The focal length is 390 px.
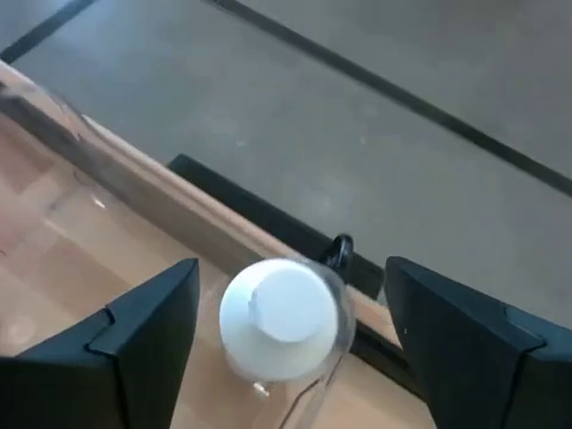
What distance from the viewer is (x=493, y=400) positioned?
7.1 cm

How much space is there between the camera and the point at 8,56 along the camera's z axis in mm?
1406

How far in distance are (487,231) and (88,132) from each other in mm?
1337

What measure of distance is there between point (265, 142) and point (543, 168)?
104.6 cm

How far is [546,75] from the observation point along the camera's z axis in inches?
66.80

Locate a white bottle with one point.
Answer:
(279, 316)

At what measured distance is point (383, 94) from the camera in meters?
1.542

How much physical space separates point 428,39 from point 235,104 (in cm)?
91.8

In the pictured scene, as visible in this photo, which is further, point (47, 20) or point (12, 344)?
point (47, 20)

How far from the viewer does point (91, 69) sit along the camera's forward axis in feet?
4.666

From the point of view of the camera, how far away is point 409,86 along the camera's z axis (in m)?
1.577

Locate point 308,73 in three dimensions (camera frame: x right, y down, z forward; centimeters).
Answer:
(8.5, -56.2, 153.9)

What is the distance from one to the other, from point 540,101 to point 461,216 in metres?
0.695

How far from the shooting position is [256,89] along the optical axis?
147.4 cm

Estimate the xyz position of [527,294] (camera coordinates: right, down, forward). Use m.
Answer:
(0.766, 0.256, 1.268)

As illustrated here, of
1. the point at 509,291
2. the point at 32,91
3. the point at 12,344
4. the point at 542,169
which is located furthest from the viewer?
the point at 542,169

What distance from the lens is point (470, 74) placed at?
164.5 cm

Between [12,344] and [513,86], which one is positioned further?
[513,86]
